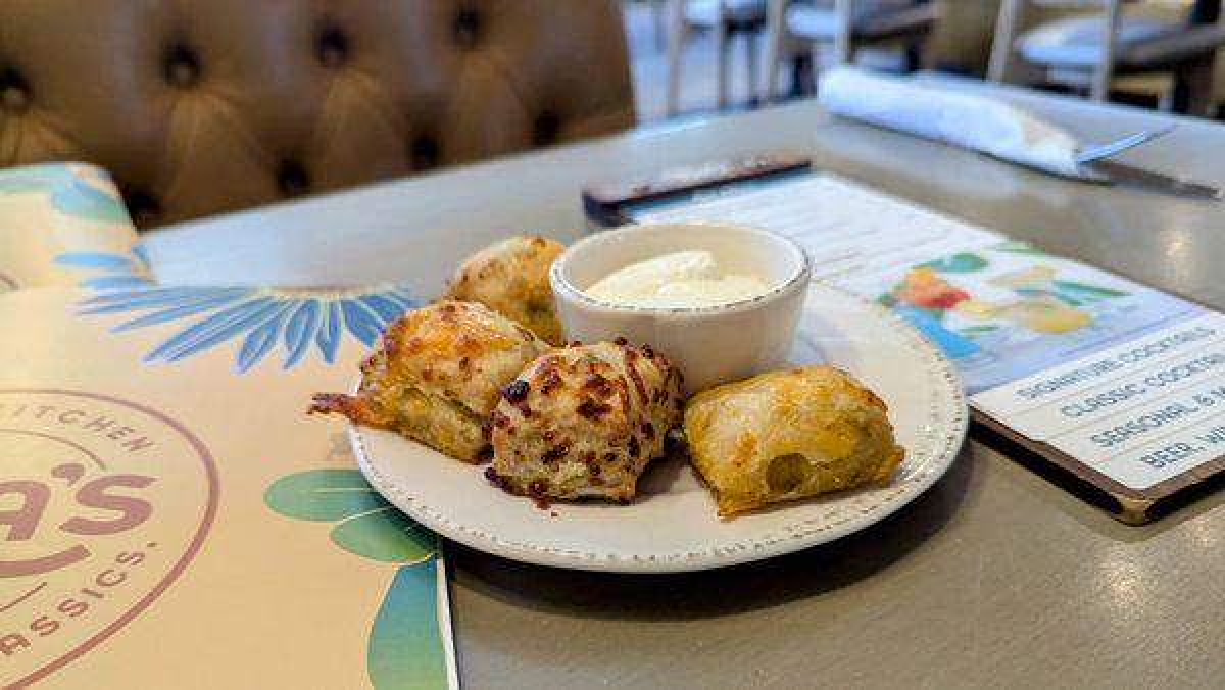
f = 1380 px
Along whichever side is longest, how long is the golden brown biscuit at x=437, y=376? around 2.6 inches
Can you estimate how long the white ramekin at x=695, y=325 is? About 2.9 inches, I think.
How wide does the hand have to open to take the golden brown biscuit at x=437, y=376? Approximately 1.8 inches.
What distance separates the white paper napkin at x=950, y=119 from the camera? 27.0 inches.
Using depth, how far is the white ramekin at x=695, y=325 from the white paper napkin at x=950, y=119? Around 13.6 inches, point to point.
